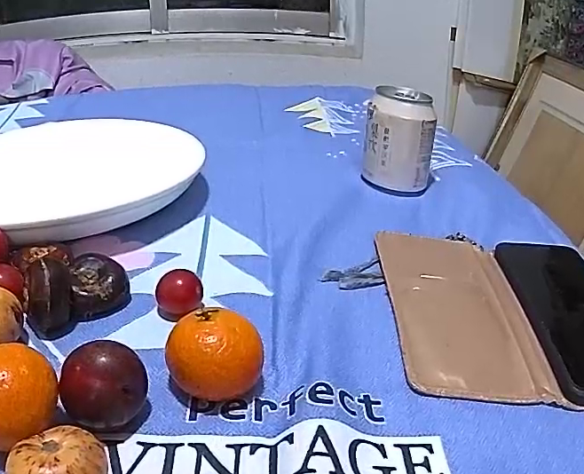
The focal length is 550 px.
### Under 17 centimeters from the camera, the spot at (x=452, y=271)?
no

### Tell me by how much the spot at (x=423, y=181) is farther from the camera than the spot at (x=351, y=245).
10.5 centimeters

### Depth reading at the spot at (x=146, y=173)?
47.3 centimeters

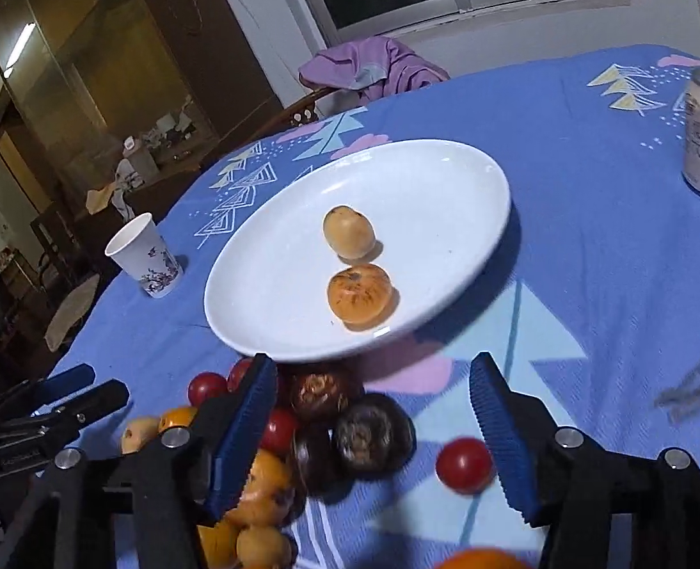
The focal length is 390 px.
### Under 60 centimeters from the camera, the spot at (x=420, y=261)?
yes

### Tell me by how much the spot at (x=469, y=49) is farther from the camera than the spot at (x=331, y=317).
84.9 centimeters

### Depth reading at the spot at (x=387, y=130)?
48.9 centimeters

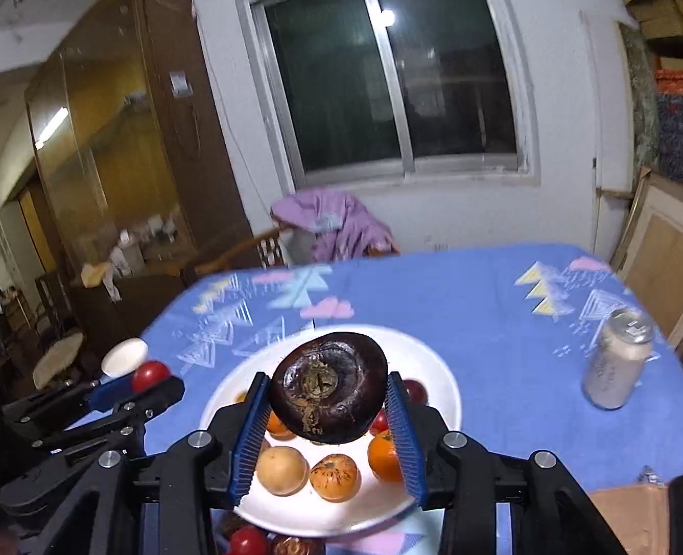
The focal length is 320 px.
### Under 200 centimeters from the camera, the spot at (x=462, y=88)?
yes

### Depth reading at the spot at (x=395, y=150)?
135.2 centimeters

